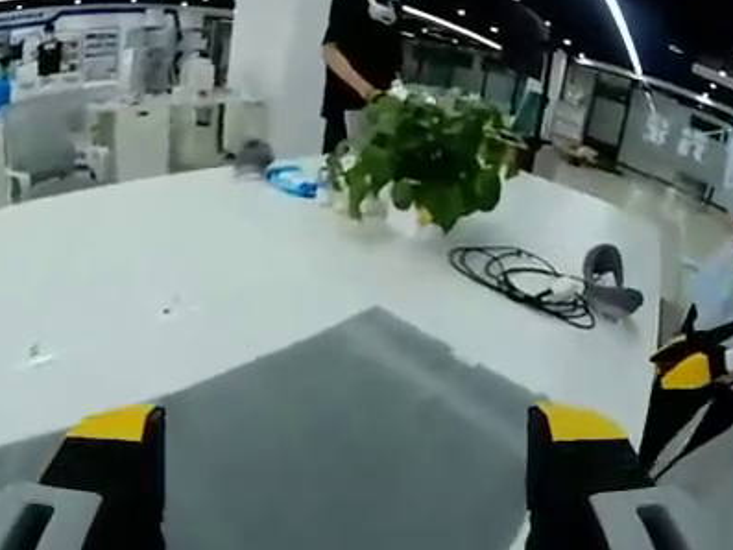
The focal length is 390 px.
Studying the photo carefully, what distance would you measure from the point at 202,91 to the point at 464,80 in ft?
12.39

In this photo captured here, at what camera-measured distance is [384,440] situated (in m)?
0.38

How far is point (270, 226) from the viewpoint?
789 millimetres

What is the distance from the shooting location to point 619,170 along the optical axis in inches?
205.38

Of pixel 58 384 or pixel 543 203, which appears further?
pixel 543 203

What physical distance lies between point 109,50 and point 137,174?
13.230ft

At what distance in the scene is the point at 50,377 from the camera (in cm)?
33.9

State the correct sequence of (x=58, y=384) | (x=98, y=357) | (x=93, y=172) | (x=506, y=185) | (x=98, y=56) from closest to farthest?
(x=58, y=384)
(x=98, y=357)
(x=506, y=185)
(x=93, y=172)
(x=98, y=56)

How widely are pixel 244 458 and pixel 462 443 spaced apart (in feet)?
0.73

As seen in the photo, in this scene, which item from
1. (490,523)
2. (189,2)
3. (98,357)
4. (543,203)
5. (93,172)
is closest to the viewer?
(490,523)

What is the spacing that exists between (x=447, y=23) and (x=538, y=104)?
411.2 cm

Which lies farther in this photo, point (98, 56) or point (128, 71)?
point (98, 56)

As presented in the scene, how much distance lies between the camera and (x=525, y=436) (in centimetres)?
39.9

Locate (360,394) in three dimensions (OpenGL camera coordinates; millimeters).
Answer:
(-6, -137, -436)

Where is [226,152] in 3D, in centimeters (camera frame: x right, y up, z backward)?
(-148.1, 126.7, -379.1)

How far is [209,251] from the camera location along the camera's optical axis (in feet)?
2.16

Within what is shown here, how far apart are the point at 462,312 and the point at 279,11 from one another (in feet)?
10.65

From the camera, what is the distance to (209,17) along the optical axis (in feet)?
16.11

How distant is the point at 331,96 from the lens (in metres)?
1.57

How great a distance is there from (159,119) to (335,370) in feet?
8.19

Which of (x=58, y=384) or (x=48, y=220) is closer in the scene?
(x=58, y=384)

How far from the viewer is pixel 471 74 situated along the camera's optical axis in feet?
16.07

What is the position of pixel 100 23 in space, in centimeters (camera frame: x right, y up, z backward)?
(-410.6, 372.2, -401.8)
